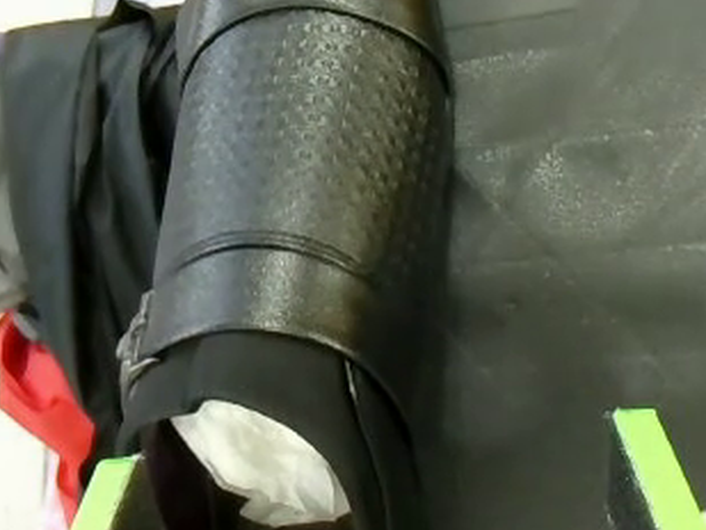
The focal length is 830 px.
By how much does the camera's distance to point x=549, y=300 exceed its distance to point x=348, y=396, in inches? Leave out the unit.
=> 2.7
Distance of point x=398, y=110 from the lens, in inches? Leave out the unit.
=> 8.5
Does point x=156, y=375 appear closer to the camera than point x=213, y=69 in this picture? Yes or no?
=> Yes
what depth is point x=458, y=458 at
Give it in inches. Leave out the unit.
=> 10.3
